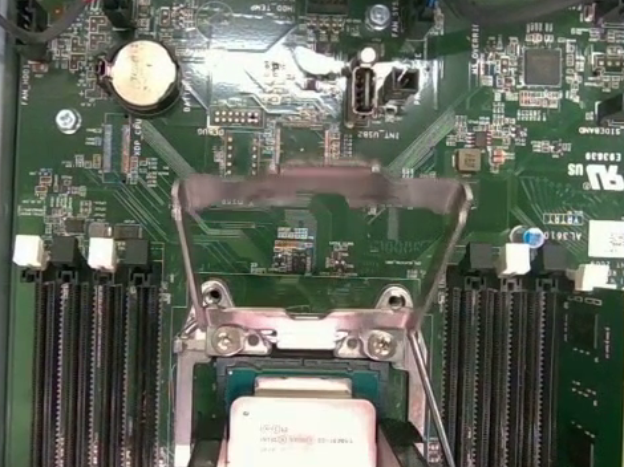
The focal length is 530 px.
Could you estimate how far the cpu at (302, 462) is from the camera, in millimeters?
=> It's 150mm away.
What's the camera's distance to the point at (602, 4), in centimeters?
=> 16.9cm.
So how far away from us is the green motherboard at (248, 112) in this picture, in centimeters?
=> 16.3cm or so.
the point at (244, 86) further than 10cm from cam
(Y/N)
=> Y
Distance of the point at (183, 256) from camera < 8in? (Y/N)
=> Y
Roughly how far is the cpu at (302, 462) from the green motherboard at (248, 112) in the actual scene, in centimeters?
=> Roughly 10.6cm in a straight line.
